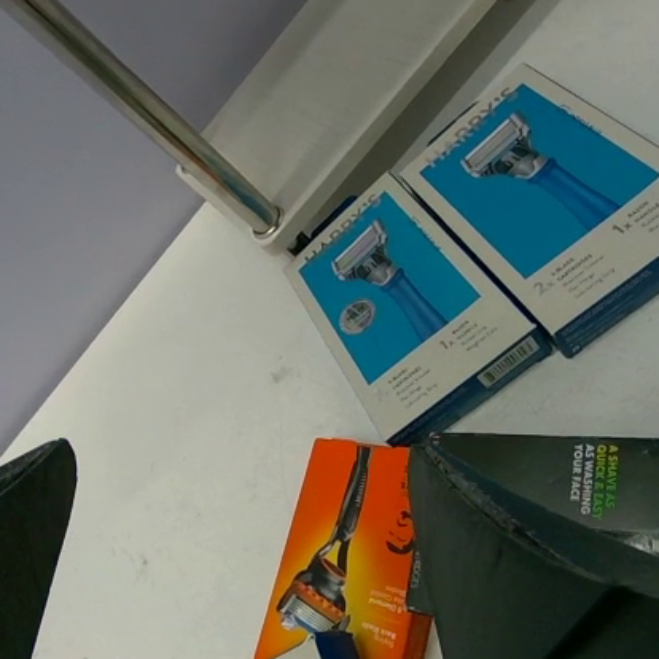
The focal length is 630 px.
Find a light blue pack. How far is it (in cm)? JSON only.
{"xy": [577, 210], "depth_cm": 36.9}
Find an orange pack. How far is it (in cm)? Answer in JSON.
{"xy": [347, 557], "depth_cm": 38.3}
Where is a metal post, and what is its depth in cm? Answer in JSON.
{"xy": [61, 31], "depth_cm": 35.2}
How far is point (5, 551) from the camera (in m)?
0.108
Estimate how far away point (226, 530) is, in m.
0.485
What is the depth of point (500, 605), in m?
0.093
